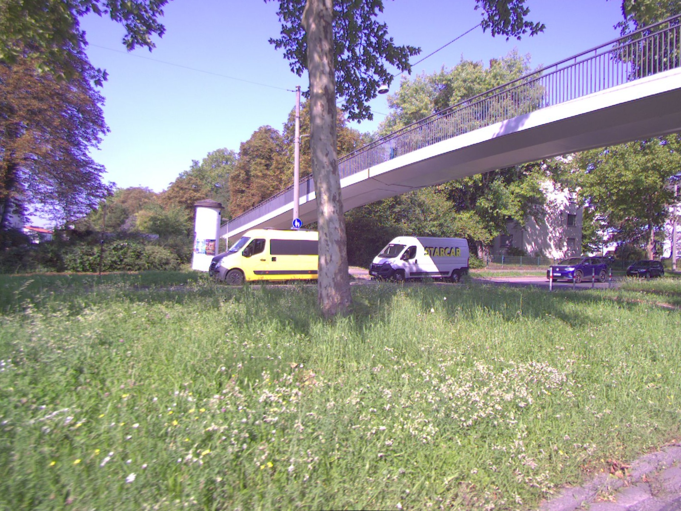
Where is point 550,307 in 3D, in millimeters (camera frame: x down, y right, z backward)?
(879, 3701, -7185)

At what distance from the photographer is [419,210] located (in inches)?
1278

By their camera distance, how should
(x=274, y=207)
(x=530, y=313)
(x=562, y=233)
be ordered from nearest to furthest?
(x=530, y=313), (x=274, y=207), (x=562, y=233)

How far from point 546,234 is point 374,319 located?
48.6m

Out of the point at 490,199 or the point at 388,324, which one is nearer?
the point at 388,324

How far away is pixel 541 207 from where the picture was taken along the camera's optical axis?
38.0m

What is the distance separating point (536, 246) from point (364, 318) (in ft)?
154

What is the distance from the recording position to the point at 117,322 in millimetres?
5164

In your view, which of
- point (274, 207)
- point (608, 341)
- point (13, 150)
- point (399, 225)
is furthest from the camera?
point (274, 207)

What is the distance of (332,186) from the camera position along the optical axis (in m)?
5.59

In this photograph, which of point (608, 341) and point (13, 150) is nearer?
point (608, 341)

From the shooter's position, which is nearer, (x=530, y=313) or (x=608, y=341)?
(x=608, y=341)

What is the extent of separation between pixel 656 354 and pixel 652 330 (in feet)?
4.91

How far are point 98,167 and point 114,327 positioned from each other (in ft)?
81.4

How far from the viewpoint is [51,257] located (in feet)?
70.1

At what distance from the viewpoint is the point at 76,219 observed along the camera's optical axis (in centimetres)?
2293

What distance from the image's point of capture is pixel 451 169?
1920cm

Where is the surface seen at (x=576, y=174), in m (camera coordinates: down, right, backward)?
(-7.98, 24.29, -41.87)

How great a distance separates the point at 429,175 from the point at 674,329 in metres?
14.8

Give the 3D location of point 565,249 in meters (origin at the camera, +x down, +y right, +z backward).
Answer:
(-0.65, 27.11, -49.14)

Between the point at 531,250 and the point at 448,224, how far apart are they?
748 inches

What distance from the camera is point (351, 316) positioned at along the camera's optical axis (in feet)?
16.7

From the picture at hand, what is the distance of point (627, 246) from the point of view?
53.7m
